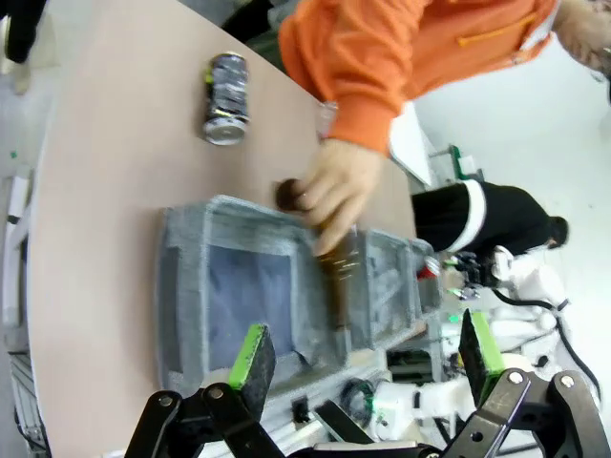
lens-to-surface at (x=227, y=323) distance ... 41.9 cm
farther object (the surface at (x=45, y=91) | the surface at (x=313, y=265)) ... The surface at (x=45, y=91)
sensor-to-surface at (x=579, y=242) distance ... 264.7 cm
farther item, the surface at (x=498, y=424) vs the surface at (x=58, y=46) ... The surface at (x=58, y=46)
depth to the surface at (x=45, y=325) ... 23.8 cm
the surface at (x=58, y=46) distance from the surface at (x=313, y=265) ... 136.2 cm
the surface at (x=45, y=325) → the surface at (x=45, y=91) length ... 120.2 cm
